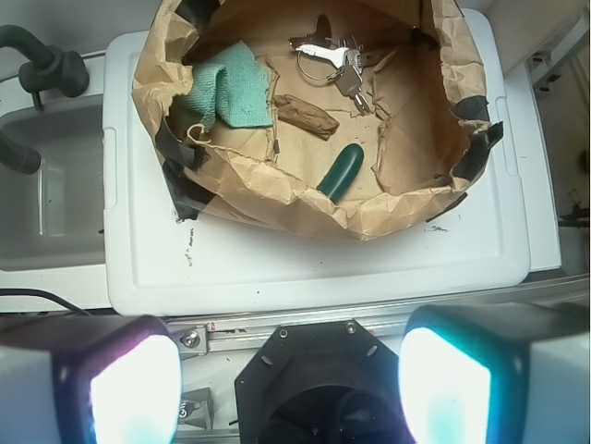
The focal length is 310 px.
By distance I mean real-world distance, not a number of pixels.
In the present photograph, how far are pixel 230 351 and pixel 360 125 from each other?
25.3 cm

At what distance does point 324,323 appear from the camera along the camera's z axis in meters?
0.281

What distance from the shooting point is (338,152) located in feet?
0.977

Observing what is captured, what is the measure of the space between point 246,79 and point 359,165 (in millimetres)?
140

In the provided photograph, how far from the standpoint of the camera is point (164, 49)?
0.658 ft

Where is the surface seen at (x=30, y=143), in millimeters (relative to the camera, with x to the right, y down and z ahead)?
(-275, -91, 313)

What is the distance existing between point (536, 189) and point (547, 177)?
0.020m

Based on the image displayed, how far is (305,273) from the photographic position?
29.0 cm

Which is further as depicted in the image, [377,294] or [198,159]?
[377,294]

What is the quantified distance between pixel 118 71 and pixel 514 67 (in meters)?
0.415

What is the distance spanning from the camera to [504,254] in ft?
0.943

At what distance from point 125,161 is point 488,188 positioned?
1.201ft

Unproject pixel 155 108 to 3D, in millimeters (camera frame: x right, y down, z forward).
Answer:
(-79, -74, 188)

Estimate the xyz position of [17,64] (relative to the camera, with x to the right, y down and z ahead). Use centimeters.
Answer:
(-29.7, -18.2, 30.5)

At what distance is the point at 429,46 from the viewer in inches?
10.79

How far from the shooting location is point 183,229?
29.6 centimetres

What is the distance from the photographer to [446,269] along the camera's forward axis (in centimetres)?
28.8

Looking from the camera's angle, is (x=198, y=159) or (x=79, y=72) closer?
(x=198, y=159)

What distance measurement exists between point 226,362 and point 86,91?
319 mm

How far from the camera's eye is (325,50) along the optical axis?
0.298m
